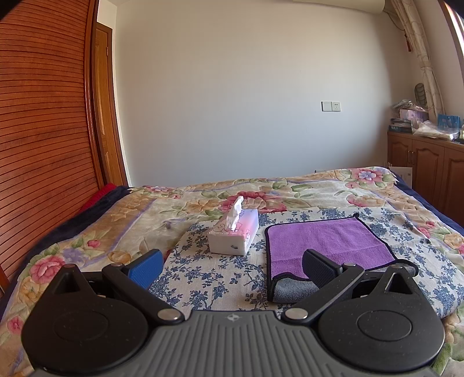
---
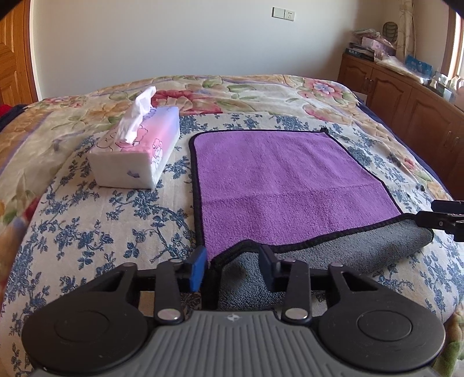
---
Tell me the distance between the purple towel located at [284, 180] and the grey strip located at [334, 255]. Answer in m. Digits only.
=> 0.13
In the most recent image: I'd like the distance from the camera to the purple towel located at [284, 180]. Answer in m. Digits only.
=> 0.28
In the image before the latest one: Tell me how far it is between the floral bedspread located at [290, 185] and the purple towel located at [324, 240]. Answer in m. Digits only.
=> 0.53
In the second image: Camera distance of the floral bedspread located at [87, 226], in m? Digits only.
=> 0.20
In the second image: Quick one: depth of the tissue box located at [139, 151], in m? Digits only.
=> 0.22
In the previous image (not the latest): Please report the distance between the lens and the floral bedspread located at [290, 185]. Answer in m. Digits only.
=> 1.00
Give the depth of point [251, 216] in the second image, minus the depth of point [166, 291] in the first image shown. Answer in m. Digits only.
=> -0.16
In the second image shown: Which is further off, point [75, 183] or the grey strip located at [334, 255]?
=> point [75, 183]
